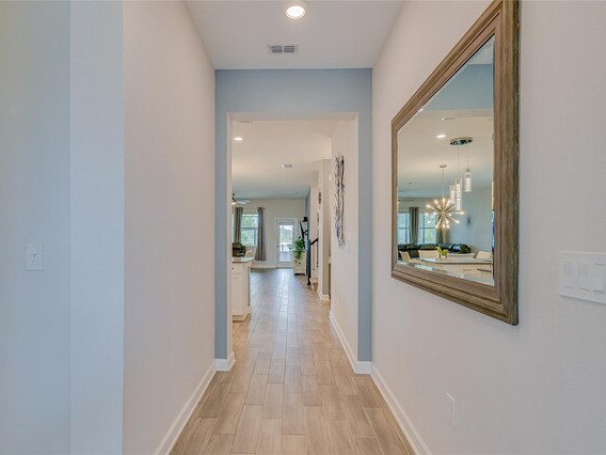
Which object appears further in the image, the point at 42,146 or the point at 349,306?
the point at 349,306

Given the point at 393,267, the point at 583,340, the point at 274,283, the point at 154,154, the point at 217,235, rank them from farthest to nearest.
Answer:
the point at 274,283, the point at 217,235, the point at 393,267, the point at 154,154, the point at 583,340

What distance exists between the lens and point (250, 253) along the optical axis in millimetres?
12866

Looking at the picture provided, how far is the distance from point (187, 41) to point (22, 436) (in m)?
2.32

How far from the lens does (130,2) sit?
1.40 m

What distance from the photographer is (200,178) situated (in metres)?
2.48

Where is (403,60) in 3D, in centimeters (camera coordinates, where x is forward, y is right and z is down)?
(212, 64, -106)

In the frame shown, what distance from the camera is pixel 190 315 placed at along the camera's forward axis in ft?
7.39

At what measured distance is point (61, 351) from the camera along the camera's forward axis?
146 cm

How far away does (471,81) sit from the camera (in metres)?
1.30

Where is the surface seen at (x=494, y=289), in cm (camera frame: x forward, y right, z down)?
(112, 65, 21)

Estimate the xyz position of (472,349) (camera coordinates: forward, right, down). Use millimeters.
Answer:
(1286, 655, 473)

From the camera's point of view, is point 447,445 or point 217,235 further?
point 217,235

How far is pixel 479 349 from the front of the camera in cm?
124

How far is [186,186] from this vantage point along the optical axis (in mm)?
2172

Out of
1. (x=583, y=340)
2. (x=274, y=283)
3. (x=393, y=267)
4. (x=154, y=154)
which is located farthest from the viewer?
(x=274, y=283)

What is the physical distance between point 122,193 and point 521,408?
1598 millimetres

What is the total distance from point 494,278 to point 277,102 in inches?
94.4

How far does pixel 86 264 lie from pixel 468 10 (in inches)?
72.9

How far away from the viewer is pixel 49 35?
1.48m

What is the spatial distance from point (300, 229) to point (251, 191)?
2.86m

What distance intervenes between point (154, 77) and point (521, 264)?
5.75 ft
